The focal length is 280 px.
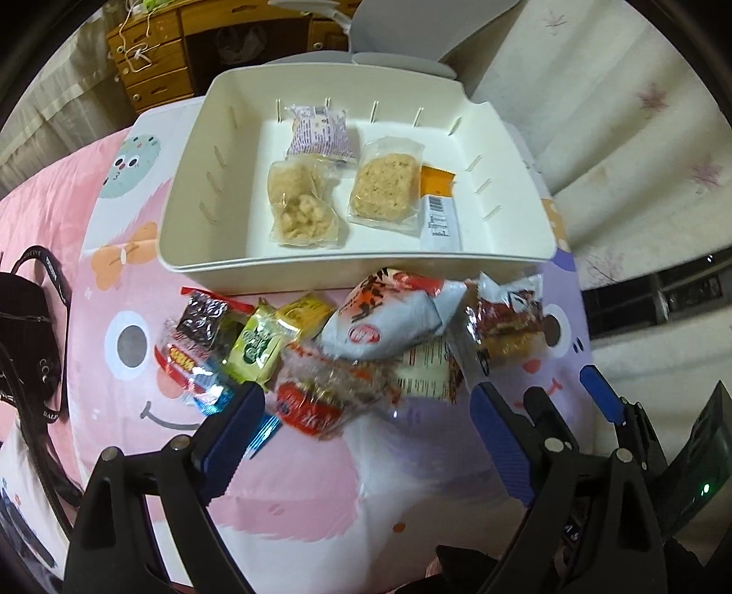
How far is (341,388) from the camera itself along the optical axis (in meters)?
0.189

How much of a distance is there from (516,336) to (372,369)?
0.448ft

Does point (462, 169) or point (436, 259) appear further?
point (462, 169)

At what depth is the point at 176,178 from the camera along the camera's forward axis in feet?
0.525

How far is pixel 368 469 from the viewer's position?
0.727 ft

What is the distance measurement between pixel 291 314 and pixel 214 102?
24.0cm

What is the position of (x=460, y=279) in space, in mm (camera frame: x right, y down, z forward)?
(88, -28, 249)

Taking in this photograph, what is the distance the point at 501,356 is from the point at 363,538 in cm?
21.5

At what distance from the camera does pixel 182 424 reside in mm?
200

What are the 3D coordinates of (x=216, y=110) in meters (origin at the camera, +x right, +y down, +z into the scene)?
(-0.155, -0.209, 0.208)

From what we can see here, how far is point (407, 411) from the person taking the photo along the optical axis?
0.240 meters

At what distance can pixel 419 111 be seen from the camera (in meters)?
0.296

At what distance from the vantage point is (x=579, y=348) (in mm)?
295

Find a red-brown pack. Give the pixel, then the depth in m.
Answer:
(508, 320), 0.211 m

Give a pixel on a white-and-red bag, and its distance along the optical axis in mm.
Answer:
[384,315], 158 mm

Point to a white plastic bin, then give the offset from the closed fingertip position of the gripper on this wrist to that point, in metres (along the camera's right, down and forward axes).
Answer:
[192,192], offset (-0.146, -0.135, 0.062)

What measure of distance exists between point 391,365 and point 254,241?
0.560 feet

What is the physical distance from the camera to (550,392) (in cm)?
27.2

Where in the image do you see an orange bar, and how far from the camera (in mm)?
[437,183], 282 mm

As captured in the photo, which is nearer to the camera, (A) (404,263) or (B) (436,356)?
(A) (404,263)

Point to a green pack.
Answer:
[256, 347]
